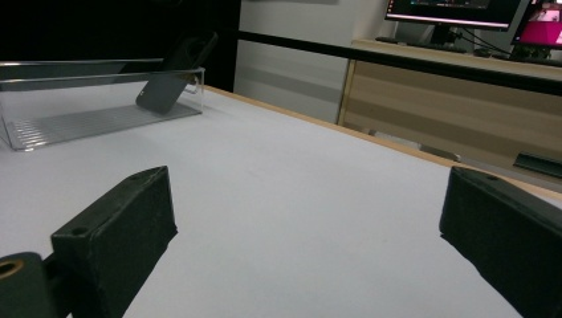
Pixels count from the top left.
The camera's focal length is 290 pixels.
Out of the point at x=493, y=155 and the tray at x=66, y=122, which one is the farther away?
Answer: point at x=493, y=155
